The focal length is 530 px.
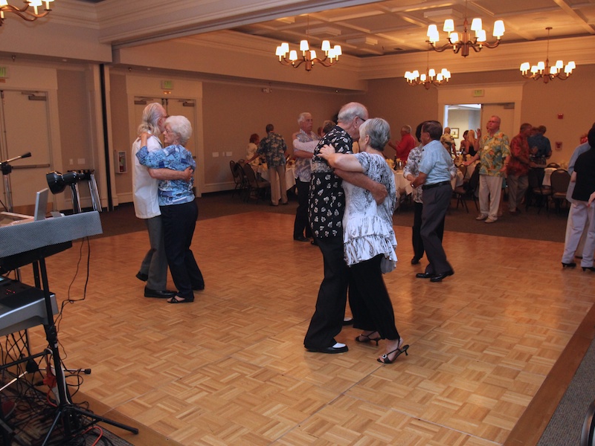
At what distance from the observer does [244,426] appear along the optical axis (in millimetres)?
2740

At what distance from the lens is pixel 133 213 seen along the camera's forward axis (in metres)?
10.2

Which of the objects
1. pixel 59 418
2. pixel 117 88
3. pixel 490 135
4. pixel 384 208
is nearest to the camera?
pixel 59 418

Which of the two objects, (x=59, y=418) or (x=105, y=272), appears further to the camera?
(x=105, y=272)

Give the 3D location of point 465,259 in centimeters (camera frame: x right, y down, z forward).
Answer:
(201, 44, 633)

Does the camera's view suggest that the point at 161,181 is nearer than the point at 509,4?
Yes

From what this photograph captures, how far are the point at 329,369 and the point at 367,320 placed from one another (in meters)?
0.53

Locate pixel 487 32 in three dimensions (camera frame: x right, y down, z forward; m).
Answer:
(4.24, -4.25, 11.80)

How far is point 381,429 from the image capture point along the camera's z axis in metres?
2.69

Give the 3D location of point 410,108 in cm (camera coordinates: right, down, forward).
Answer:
(329, -335, 1546)

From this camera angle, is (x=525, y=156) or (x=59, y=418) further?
(x=525, y=156)

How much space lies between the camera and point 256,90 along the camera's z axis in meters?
13.9

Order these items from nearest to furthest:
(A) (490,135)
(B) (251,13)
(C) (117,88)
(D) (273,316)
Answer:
1. (D) (273,316)
2. (B) (251,13)
3. (A) (490,135)
4. (C) (117,88)

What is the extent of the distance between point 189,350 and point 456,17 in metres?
8.98

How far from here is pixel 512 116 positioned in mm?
13657

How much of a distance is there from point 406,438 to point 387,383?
0.60 metres

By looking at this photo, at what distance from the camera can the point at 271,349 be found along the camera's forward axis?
372 cm

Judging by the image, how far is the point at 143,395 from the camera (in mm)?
3077

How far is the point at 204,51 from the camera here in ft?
37.6

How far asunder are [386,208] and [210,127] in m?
10.1

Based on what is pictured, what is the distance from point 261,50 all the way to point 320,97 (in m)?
3.74

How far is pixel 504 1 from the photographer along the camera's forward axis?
30.3 feet

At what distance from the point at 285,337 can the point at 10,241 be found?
219 cm
